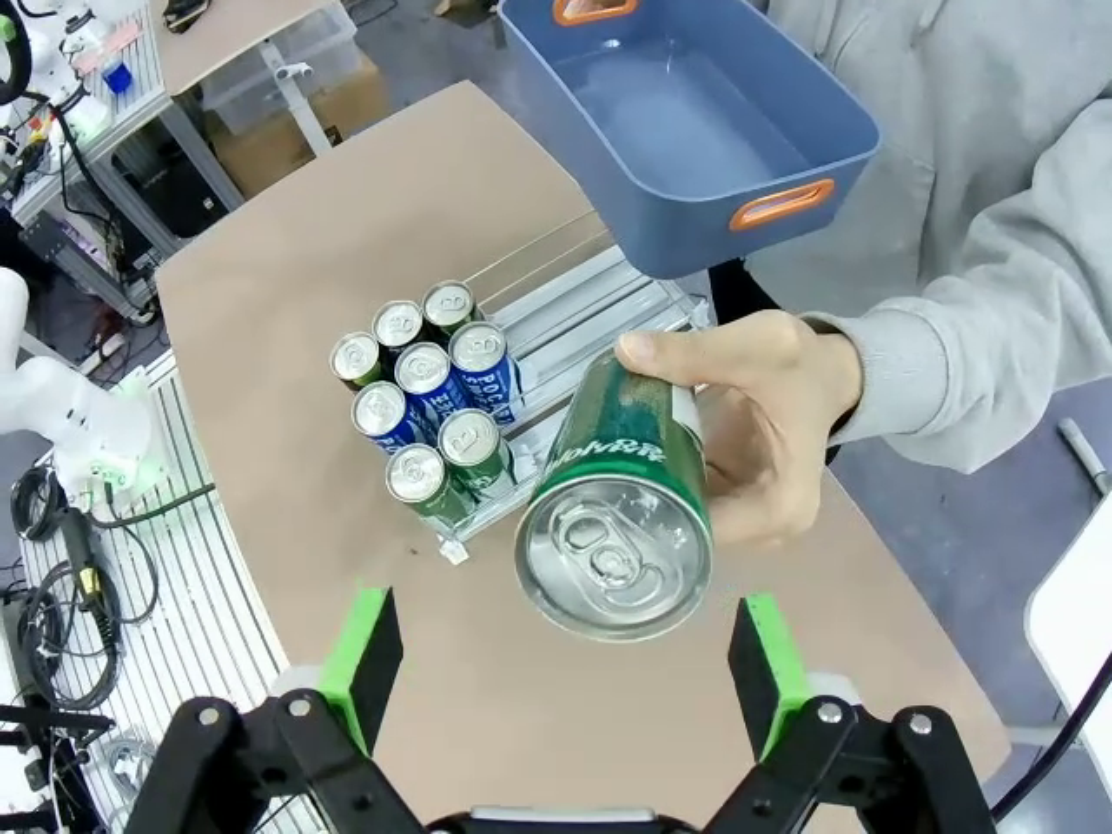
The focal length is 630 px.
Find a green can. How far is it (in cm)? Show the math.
Pixel: (419, 478)
Edges: (410, 505), (446, 470)
Size in the image = √((446 − 410)² + (505 − 470)²) = 50 px
Physical size ≈ 4.2 cm
Depth = focal length × physical size / size in the image = 630 × 4.2 / 50 = 52.9 cm
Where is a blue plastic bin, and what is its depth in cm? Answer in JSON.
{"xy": [716, 146], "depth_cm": 45.3}
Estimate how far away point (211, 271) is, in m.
0.811
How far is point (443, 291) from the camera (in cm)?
59.8
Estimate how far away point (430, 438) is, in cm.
60.9
